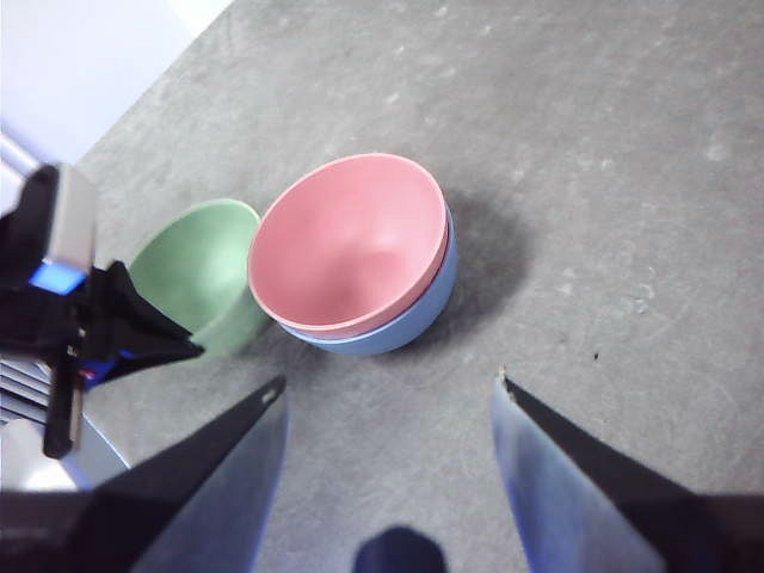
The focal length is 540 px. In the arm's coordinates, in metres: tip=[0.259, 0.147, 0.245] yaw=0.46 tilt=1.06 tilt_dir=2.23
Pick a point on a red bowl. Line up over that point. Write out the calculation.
Red bowl: at (347, 239)
Where the gripper would land: (520, 566)
Gap right in the picture ~ -0.104 m
Gap up in the picture ~ 0.245 m
Picture right, in the arm's axes = (cos(yaw), sin(yaw)) = (cos(0.46), sin(0.46)) = (0.896, 0.444)
Picture up, in the arm's axes = (-sin(yaw), cos(yaw)) = (-0.444, 0.896)
Move = gap right * picture right + gap up * picture up = -0.104 * (0.896, 0.444) + 0.245 * (-0.444, 0.896) = (-0.202, 0.173) m
Target = tip + move = (0.259, 0.147) + (-0.202, 0.173) = (0.057, 0.320) m
Distance to move = sqrt((-0.202)**2 + 0.173**2) = 0.266 m
Lined up before the move (within 0.02 m)? 0.266 >= 0.02, so no
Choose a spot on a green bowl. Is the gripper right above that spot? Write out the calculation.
Green bowl: at (197, 269)
Where the gripper would land: (520, 566)
Gap right in the picture ~ -0.253 m
Gap up in the picture ~ 0.249 m
Picture right, in the arm's axes = (cos(yaw), sin(yaw)) = (cos(0.46), sin(0.46)) = (0.896, 0.444)
Picture up, in the arm's axes = (-sin(yaw), cos(yaw)) = (-0.444, 0.896)
Move = gap right * picture right + gap up * picture up = -0.253 * (0.896, 0.444) + 0.249 * (-0.444, 0.896) = (-0.337, 0.111) m
Target = tip + move = (0.259, 0.147) + (-0.337, 0.111) = (-0.078, 0.258) m
Distance to move = sqrt((-0.337)**2 + 0.111**2) = 0.355 m
Lined up (within 0.02 m)? 0.355 >= 0.02, so no
